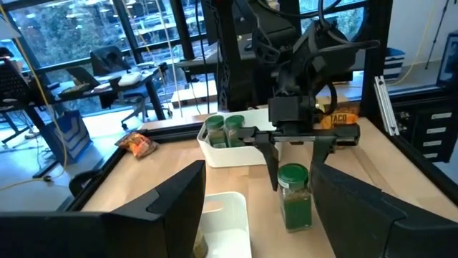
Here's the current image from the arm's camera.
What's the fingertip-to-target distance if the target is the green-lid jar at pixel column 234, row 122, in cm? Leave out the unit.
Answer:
41.3
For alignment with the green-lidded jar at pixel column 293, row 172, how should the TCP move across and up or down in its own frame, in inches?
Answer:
right: 3.2, down: 4.6
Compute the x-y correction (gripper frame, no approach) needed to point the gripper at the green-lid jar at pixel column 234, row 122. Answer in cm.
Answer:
left: 0.5, down: 10.3
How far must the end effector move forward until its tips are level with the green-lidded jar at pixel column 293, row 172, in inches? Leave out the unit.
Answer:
8.0
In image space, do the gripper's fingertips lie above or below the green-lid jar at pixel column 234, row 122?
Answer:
below
